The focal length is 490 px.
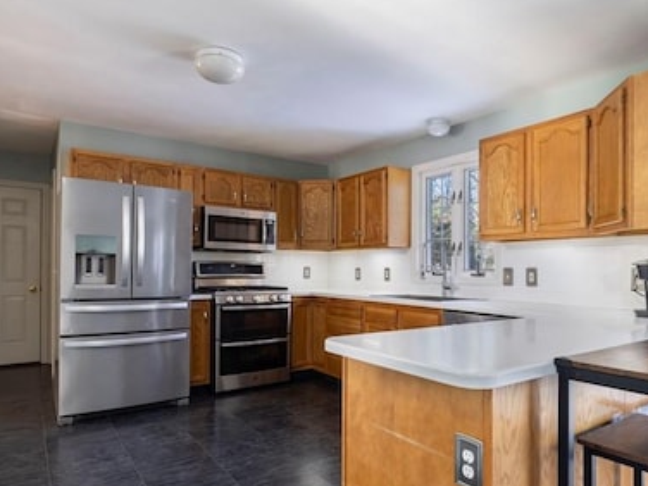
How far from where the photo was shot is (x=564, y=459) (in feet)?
3.90

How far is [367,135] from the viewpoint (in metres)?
4.65

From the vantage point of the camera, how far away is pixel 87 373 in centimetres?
361

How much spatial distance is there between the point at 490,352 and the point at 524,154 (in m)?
2.33

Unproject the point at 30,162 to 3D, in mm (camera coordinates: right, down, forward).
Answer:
(-3276, -874, 5819)

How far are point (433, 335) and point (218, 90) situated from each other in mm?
2587

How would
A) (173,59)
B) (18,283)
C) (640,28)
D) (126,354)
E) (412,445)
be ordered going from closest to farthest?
(412,445), (640,28), (173,59), (126,354), (18,283)

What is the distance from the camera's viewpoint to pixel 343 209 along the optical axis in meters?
5.18

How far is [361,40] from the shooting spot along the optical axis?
2.73 meters

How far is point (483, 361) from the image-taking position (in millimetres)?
1184

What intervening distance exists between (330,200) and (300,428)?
105 inches

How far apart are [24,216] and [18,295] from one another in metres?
0.89

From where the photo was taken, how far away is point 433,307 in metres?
3.42

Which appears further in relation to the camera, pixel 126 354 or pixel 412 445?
pixel 126 354

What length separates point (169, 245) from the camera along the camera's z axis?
4.04 metres

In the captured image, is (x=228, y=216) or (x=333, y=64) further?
(x=228, y=216)

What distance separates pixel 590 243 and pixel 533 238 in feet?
1.19

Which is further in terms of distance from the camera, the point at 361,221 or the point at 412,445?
the point at 361,221

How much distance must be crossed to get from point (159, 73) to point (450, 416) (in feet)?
9.46

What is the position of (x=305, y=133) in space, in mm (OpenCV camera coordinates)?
(-149, -989, 4607)

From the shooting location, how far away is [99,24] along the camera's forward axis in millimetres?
2667

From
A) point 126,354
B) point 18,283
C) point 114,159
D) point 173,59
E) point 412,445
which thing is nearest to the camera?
point 412,445

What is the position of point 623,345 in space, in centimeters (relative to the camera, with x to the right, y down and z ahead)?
(93, 32, 145)
